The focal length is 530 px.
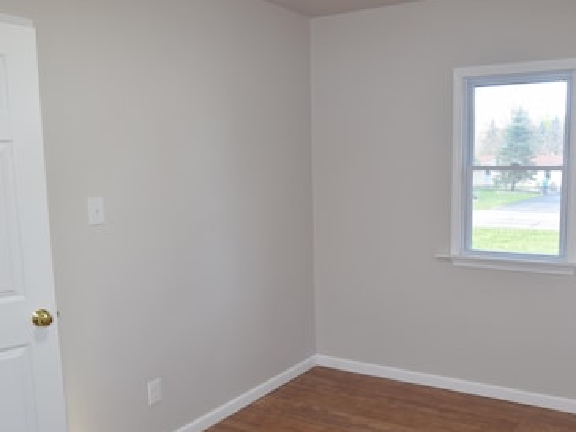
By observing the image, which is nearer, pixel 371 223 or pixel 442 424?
pixel 442 424

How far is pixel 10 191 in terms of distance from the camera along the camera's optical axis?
7.28 ft

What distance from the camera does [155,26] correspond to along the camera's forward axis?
9.38 ft

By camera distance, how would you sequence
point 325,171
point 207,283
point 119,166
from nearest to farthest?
point 119,166 → point 207,283 → point 325,171

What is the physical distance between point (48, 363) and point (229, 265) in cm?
126

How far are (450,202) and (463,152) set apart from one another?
344 mm

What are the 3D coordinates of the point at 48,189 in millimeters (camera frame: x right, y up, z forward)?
(-1030, 110, 2454)

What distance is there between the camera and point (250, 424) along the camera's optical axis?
3.23 m

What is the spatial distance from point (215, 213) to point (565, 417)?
2.49 metres

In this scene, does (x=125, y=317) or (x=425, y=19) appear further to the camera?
(x=425, y=19)

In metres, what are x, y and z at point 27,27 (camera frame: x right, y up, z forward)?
(-1.01, 0.74, 2.24)

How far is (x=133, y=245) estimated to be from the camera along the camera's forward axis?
281 cm

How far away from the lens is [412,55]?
349 cm

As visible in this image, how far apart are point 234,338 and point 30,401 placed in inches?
52.7

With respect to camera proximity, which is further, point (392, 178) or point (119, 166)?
point (392, 178)

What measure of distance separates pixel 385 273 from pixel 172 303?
5.03 feet

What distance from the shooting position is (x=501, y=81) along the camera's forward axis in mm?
3196

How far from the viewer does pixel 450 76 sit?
335 cm

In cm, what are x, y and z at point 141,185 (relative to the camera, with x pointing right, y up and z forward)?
(-74, 16, 283)

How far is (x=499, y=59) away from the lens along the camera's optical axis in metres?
3.17

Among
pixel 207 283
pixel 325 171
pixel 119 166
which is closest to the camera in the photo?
pixel 119 166

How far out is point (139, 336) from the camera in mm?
2858

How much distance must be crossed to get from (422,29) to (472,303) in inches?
73.2
